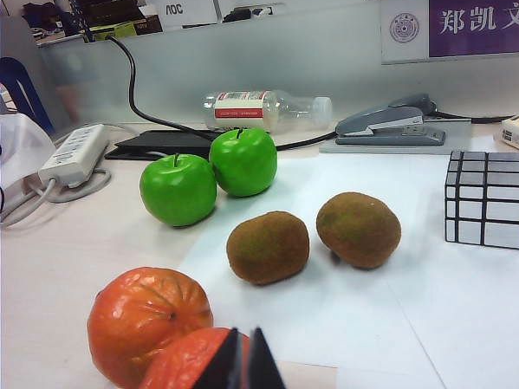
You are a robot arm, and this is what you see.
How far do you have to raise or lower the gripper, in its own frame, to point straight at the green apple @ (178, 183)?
down 5.2 inches
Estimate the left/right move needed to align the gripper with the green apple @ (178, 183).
left 4.1 inches
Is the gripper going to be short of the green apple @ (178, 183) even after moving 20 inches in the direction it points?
nope
